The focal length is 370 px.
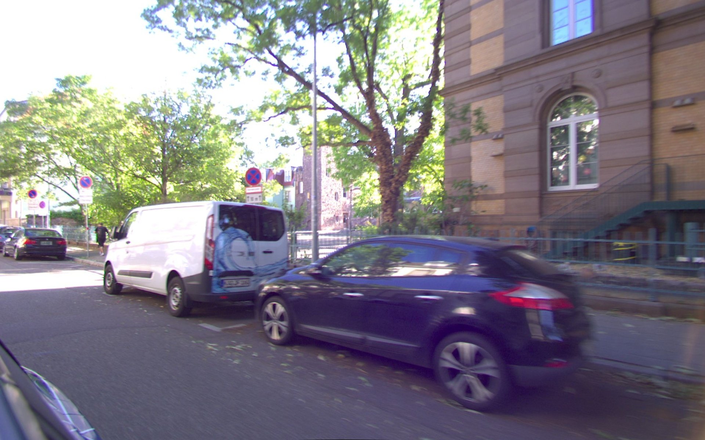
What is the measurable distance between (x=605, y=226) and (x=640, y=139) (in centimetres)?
243

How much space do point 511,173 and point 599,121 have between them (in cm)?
287

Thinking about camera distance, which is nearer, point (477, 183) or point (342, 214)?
point (477, 183)

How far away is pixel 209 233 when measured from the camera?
5895mm

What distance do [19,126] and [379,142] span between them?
2247 cm

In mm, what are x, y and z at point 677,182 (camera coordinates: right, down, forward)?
(8646, -920, 9581)

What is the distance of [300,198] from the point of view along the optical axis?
5741 cm

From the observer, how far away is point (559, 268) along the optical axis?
329 centimetres

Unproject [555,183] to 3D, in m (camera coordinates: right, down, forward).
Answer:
(7.02, -1.17, 12.35)

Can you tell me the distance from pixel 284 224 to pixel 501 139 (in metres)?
9.63

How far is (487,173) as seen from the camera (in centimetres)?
1362

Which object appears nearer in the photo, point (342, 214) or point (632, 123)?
point (632, 123)

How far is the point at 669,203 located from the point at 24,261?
75.5 feet

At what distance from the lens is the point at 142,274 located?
281 inches

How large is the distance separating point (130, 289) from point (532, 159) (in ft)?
41.0

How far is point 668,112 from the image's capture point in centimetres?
976

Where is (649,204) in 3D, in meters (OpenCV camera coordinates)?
(7.33, -0.35, 8.88)

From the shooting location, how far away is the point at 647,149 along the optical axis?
9877 mm

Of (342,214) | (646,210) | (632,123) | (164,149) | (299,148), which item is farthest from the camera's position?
(342,214)

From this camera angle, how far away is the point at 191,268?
233 inches

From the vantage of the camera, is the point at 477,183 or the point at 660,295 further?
the point at 477,183

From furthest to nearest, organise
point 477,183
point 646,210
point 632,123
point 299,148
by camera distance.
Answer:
point 299,148 → point 477,183 → point 632,123 → point 646,210

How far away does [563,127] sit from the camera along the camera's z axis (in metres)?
12.3
